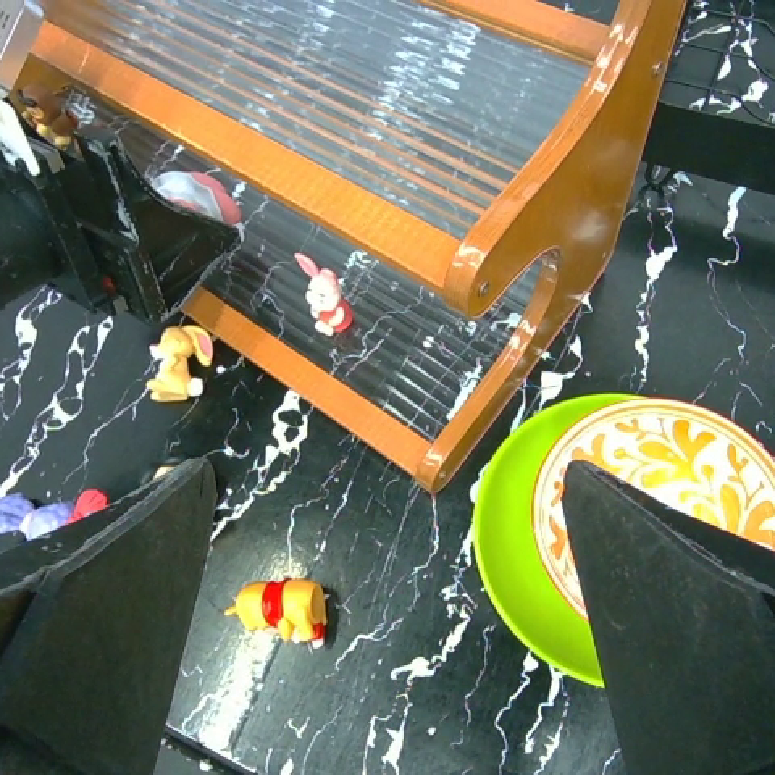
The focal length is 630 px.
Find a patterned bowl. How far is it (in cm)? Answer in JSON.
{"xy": [690, 459], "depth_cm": 31.3}
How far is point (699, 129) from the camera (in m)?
0.36
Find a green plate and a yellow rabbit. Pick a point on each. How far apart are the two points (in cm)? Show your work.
Green plate: at (528, 604), depth ≈ 32.2 cm
Yellow rabbit: at (181, 343), depth ≈ 40.1 cm
Offset across the image ≈ 24.7 cm
Depth offset = 40.1 − 32.2 = 7.9 cm
Total distance = √(offset across the image² + depth offset²) = √(24.7² + 7.9²) = 25.9 cm
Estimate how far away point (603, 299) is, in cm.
39.4
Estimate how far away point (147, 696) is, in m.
0.11
